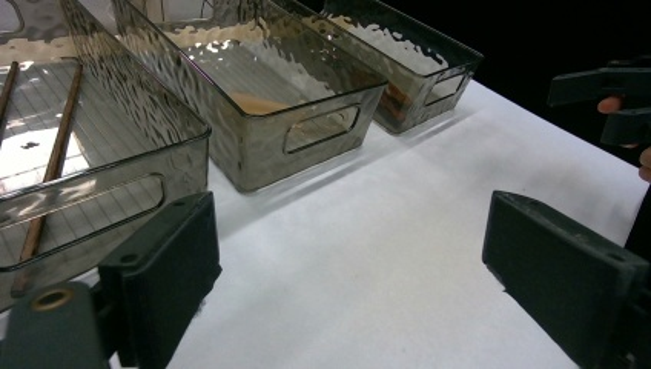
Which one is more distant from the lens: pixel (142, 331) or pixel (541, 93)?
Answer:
pixel (541, 93)
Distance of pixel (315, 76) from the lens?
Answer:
37.4 cm
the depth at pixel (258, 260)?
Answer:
23.3 cm
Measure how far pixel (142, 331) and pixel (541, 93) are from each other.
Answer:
73.7 cm
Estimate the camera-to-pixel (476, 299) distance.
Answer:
24.9 cm
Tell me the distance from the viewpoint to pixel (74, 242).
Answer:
17.9 cm
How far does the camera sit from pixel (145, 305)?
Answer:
6.4 cm
